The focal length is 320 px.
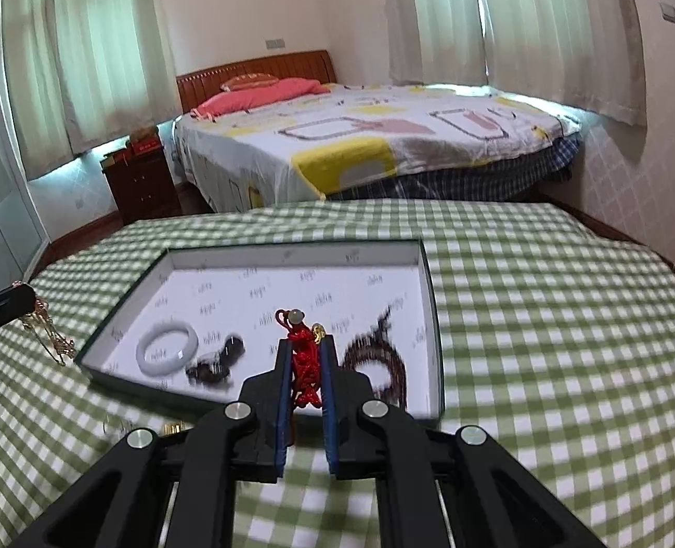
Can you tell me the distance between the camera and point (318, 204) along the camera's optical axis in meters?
0.548

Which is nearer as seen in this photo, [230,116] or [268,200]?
[268,200]

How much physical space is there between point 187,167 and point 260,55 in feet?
4.276

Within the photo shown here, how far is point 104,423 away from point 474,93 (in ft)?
6.508

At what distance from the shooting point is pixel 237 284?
361 mm

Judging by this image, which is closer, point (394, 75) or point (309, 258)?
point (309, 258)

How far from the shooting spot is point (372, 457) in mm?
63

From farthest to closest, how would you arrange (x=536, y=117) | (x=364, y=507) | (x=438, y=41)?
(x=438, y=41)
(x=536, y=117)
(x=364, y=507)

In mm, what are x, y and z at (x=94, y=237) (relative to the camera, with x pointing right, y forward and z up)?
(-1819, 1887, 276)

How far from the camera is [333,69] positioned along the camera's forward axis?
2508mm

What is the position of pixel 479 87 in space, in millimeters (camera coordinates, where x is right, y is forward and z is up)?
(827, 1435, 1030)

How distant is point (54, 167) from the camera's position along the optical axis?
1.518 meters

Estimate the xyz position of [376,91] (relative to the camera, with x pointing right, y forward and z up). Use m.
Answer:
(0.260, 1.700, 1.100)

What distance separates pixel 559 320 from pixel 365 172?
0.458 m

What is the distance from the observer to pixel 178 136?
71.18 inches

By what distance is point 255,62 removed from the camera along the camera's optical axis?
6.987 feet

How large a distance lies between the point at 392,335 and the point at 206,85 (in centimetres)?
251.7

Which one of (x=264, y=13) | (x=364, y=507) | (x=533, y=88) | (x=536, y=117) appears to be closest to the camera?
(x=364, y=507)

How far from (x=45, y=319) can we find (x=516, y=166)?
3.813ft

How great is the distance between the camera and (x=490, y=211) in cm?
49.6

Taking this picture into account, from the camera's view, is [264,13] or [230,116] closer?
[230,116]

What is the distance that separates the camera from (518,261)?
345 mm

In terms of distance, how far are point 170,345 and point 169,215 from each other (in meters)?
2.055
